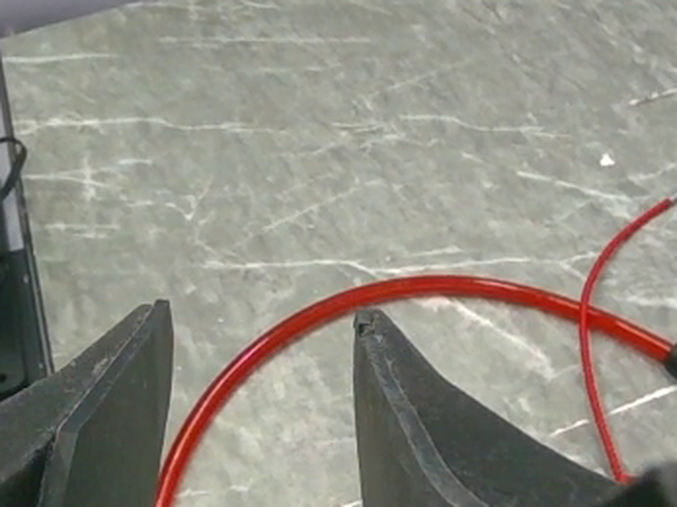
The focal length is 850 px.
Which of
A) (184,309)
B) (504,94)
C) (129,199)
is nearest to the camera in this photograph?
(184,309)

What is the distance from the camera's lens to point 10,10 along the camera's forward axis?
0.768 meters

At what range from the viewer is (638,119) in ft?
2.229

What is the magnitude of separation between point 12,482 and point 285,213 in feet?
1.858

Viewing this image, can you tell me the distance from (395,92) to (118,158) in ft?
0.766

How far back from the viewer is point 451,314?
0.585 metres

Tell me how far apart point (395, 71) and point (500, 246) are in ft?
0.632

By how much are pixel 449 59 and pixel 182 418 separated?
14.85 inches

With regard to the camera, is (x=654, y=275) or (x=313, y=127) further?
(x=313, y=127)

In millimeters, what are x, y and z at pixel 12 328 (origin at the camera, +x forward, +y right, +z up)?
(571, -224, -51)

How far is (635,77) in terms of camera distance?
70.5 centimetres

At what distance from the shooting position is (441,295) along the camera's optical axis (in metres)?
0.595

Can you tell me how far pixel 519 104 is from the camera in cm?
69.2

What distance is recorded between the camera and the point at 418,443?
87mm

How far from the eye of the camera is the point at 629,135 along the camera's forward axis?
0.671 metres

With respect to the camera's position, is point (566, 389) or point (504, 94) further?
point (504, 94)

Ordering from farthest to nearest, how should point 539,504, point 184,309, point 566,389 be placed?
1. point 184,309
2. point 566,389
3. point 539,504

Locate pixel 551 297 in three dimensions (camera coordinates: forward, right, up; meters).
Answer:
(0.583, 0.143, -0.029)

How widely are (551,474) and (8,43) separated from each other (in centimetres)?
77.3

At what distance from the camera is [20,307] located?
0.581 metres

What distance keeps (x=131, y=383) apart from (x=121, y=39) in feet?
2.265

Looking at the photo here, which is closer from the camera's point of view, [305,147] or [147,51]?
[305,147]

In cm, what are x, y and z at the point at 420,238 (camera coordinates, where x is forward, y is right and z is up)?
(62.0, 5.8, 1.1)
